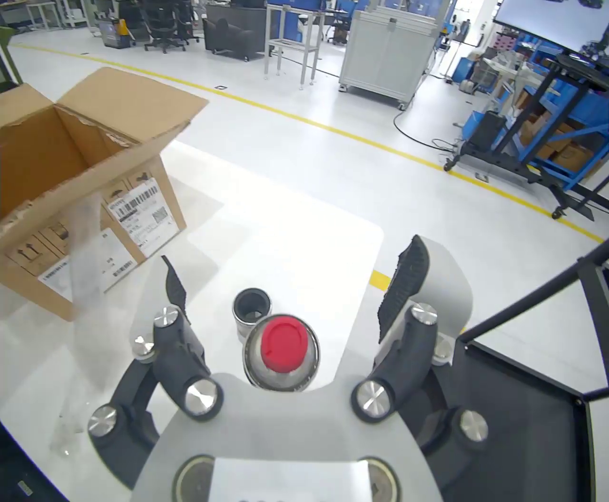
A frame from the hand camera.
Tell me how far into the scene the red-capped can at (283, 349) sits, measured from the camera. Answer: 15.6 cm.
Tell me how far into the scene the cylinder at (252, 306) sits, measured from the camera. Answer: 30.1 cm.
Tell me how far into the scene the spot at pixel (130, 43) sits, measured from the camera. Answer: 337.8 cm.
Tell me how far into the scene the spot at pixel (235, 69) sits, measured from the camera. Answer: 306.9 cm.
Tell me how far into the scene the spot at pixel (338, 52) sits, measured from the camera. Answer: 433.0 cm.
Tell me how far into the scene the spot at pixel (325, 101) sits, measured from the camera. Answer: 261.7 cm.
